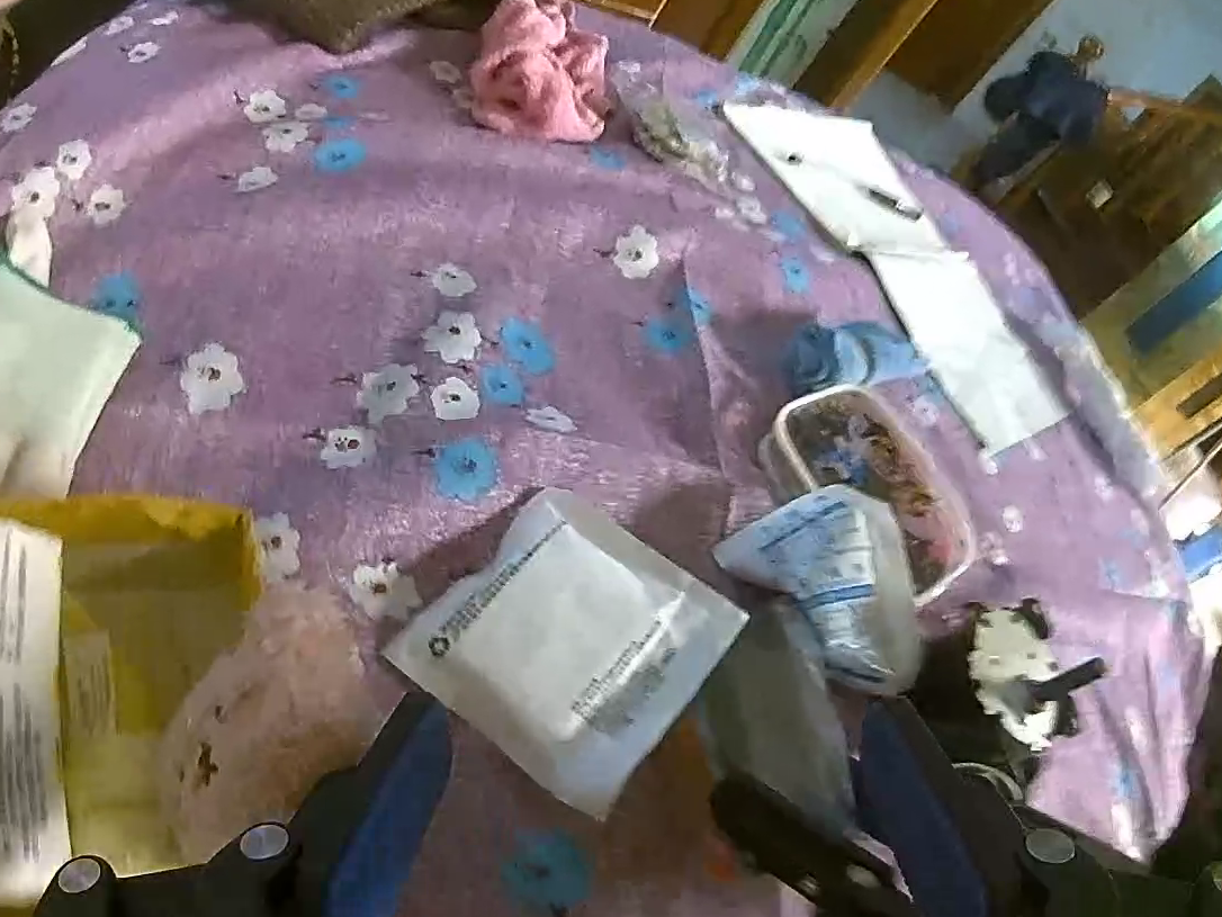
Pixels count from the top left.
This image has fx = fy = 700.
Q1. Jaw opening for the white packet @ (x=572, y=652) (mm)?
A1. 72

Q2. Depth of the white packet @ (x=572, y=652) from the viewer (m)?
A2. 0.186

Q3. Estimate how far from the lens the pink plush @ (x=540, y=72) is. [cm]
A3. 31.1

